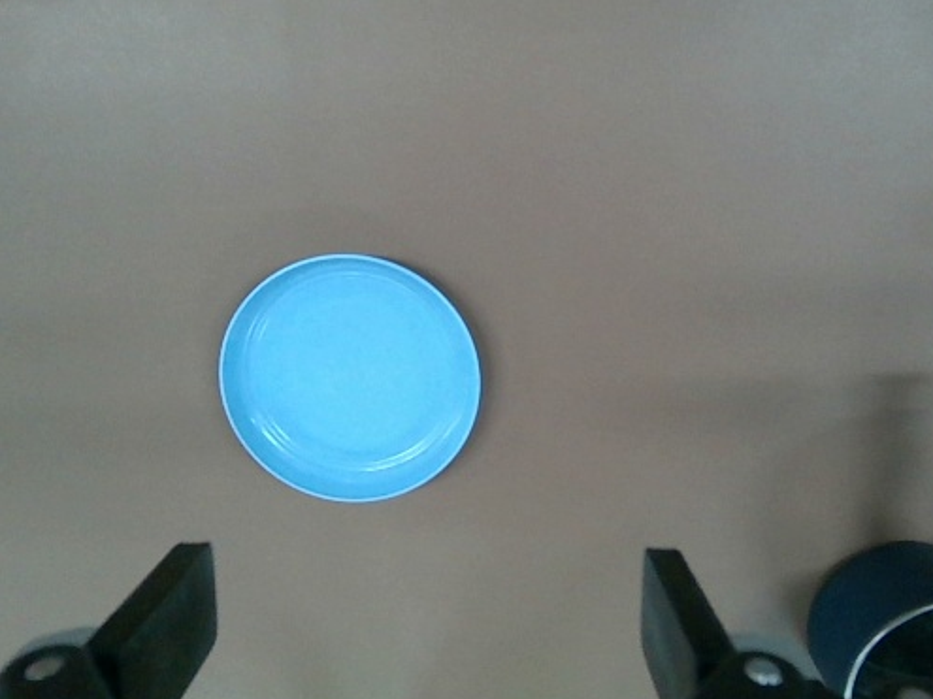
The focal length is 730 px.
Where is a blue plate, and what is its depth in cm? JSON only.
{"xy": [351, 358], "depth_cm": 56.8}
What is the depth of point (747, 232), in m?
0.544
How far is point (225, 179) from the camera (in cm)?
54.3
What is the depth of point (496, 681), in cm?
64.1
